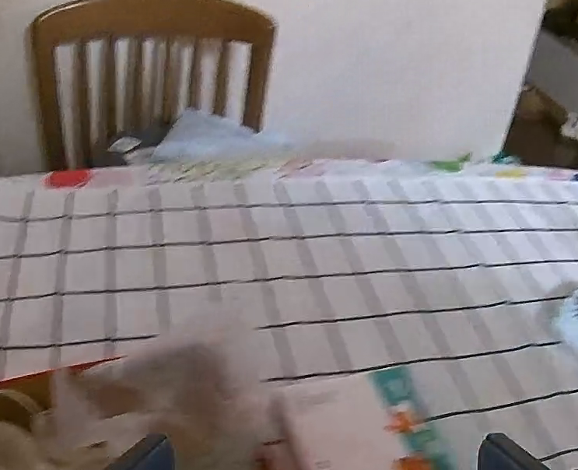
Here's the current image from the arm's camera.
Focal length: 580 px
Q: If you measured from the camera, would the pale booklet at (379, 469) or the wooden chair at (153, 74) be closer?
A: The pale booklet
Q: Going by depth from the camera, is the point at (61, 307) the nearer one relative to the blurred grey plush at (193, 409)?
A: No
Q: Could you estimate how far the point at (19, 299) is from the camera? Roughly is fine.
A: About 40 cm
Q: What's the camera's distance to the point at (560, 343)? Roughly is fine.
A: About 42 cm
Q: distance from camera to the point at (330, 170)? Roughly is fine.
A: About 58 cm
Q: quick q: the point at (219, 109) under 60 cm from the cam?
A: No
